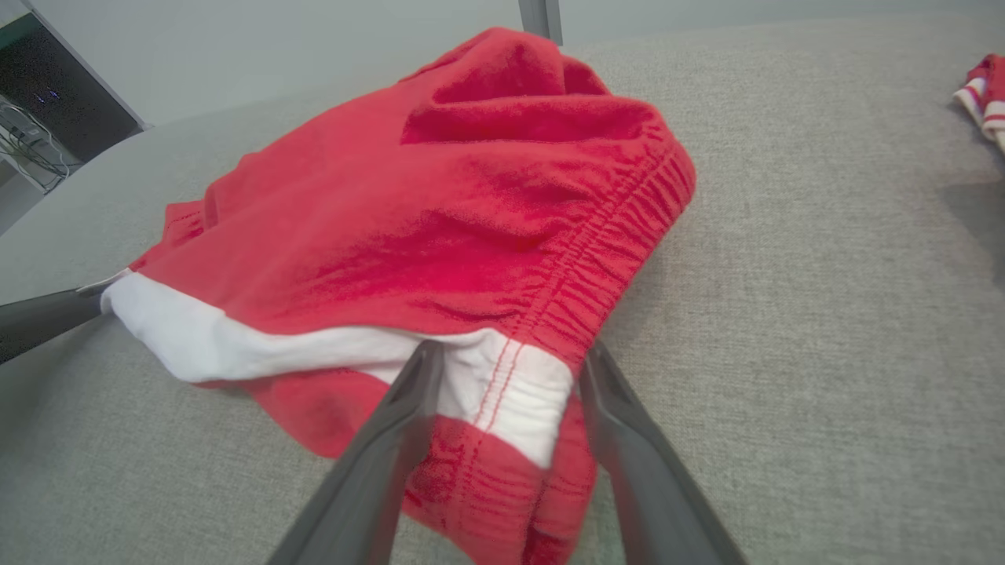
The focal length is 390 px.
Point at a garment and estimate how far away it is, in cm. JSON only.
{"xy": [455, 214], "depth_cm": 10.6}
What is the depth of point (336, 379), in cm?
12.2
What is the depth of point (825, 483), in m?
0.101
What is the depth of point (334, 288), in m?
0.122
